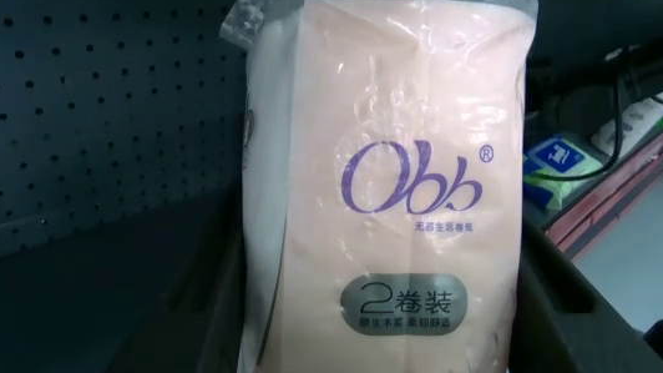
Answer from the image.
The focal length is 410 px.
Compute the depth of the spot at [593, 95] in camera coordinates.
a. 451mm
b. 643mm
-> a. 451mm
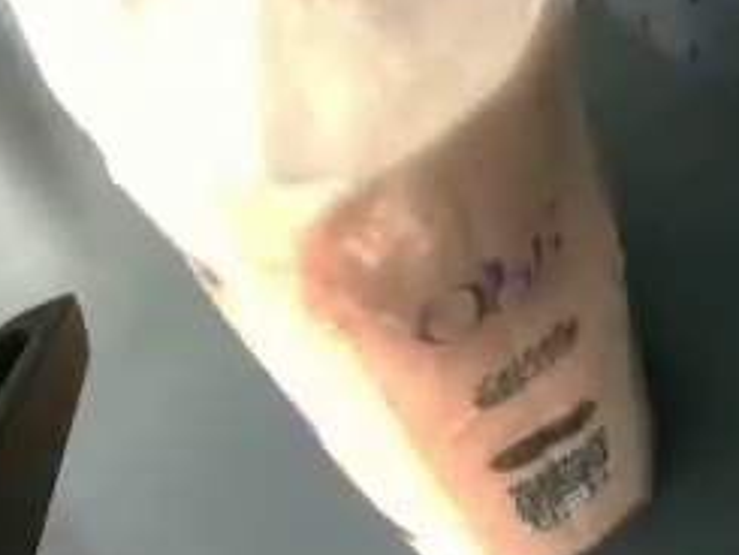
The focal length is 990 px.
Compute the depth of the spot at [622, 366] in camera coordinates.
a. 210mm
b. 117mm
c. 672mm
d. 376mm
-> a. 210mm
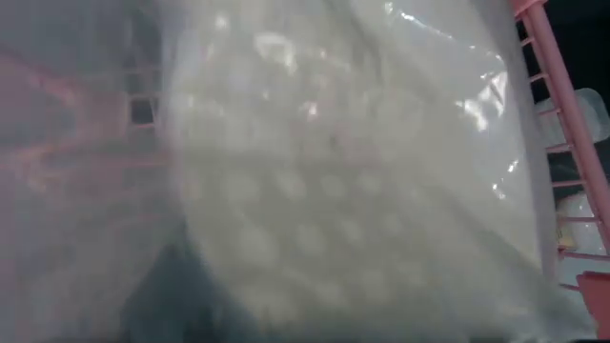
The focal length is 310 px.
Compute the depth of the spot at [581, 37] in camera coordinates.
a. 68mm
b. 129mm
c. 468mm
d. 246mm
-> c. 468mm
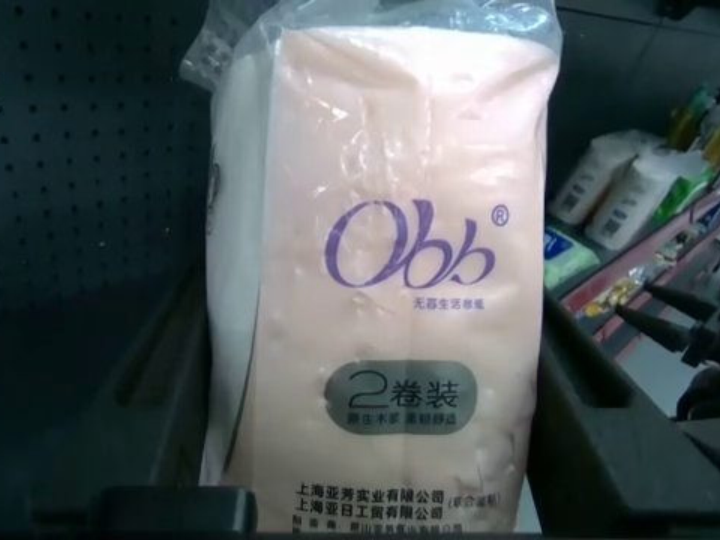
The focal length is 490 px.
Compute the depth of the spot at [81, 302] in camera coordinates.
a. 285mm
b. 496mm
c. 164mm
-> b. 496mm
